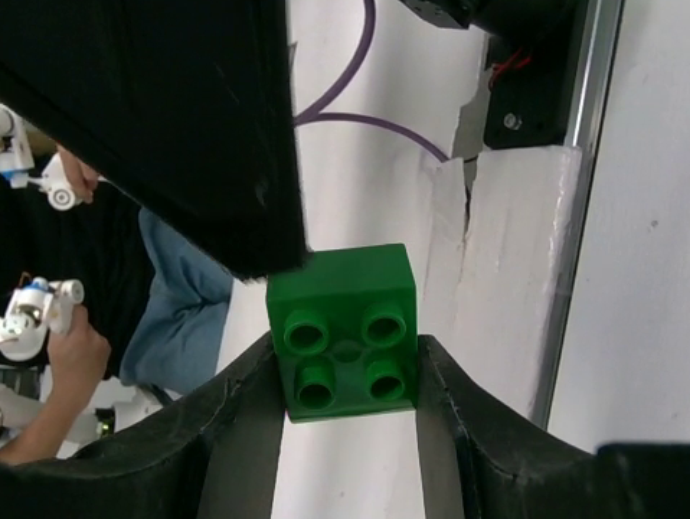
The camera is separated from the spot at 162,365 by 100cm.
As the crow flies, the spot at 458,146 to the spot at 242,463 is 42cm.
The distance from the camera to the spot at 242,463 comes out to 10cm.
From the spot at 294,417 to the spot at 404,71 it is 49cm.
From where the picture was taken, the spot at 404,71 is about 57cm away.
The spot at 473,82 is more remote from the camera than the spot at 294,417 by 34cm.
Measured from the camera, the spot at 458,146 is 48cm away.
From the viewpoint of this photo, the spot at 324,16 is 74cm away.
